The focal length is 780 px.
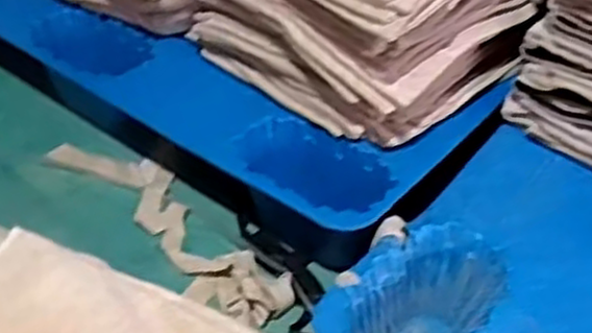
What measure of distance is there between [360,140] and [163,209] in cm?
30.9

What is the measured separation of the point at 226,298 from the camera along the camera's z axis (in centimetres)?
102.9

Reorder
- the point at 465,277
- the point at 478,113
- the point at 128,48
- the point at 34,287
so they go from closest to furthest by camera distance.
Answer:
the point at 34,287
the point at 465,277
the point at 478,113
the point at 128,48

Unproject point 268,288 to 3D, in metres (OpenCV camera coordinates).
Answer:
(-0.035, 0.155, 1.001)

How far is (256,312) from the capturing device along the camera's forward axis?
1005 mm

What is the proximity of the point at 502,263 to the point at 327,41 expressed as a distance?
1.154 ft

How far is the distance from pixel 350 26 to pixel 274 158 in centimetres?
23.3

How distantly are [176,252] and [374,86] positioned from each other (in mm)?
365

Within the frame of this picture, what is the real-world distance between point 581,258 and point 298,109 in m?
0.44

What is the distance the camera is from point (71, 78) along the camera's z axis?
1168mm

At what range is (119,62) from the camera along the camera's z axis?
3.941ft

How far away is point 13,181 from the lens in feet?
3.94

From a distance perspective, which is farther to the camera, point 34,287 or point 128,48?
point 128,48

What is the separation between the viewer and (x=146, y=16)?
126.9 cm

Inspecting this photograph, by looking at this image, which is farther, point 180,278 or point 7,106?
point 7,106

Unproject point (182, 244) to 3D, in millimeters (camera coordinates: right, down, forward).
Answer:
(-158, 110, 1108)

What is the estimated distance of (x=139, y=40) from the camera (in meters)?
1.25

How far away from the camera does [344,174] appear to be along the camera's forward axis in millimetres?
1066

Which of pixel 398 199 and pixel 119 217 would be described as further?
pixel 119 217

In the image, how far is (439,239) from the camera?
3.168 ft

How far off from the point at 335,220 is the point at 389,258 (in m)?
0.09

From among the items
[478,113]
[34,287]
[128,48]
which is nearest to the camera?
[34,287]

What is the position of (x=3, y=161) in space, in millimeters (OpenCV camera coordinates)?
(-453, -8, 1230)
